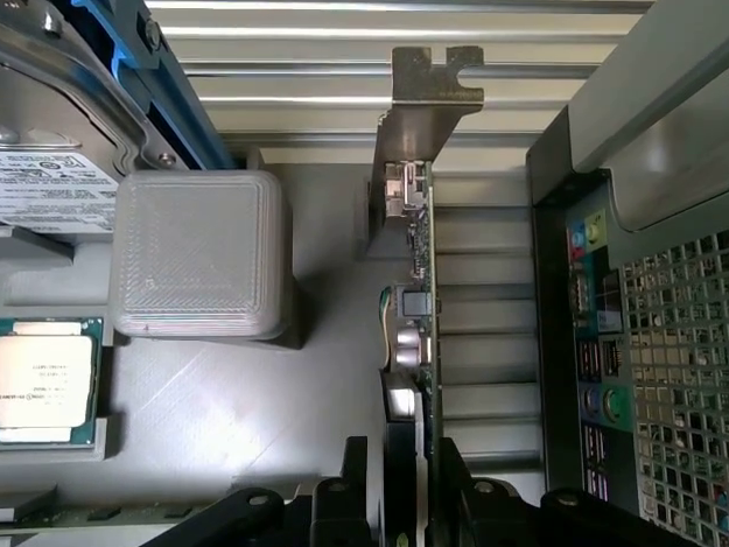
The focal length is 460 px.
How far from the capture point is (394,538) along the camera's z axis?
0.412 feet

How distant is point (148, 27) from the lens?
100 mm

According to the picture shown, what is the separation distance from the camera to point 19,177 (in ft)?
0.442

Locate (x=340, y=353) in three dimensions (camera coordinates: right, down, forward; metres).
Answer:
(-0.011, 0.037, 0.211)

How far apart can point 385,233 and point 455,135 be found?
0.239ft

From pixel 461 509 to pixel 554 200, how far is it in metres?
0.151

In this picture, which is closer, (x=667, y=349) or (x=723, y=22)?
(x=723, y=22)

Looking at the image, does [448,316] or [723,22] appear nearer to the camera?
[723,22]

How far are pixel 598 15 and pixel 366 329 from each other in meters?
0.218

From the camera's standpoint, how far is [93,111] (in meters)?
0.103

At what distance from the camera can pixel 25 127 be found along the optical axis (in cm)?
10.9

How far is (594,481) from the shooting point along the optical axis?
0.184 meters

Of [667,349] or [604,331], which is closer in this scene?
[667,349]

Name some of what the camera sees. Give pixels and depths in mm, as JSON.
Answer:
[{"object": "translucent square block", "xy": [198, 253], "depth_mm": 74}, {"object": "gpu", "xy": [422, 264], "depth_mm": 142}, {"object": "metal end bracket", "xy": [432, 100], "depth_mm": 94}, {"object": "CPU chip", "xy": [41, 381], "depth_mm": 190}]

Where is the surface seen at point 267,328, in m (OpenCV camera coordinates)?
(-0.016, 0.009, 0.076)

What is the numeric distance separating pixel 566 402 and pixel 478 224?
0.092m

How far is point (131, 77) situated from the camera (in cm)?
9.7

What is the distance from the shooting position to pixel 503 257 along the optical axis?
226 millimetres
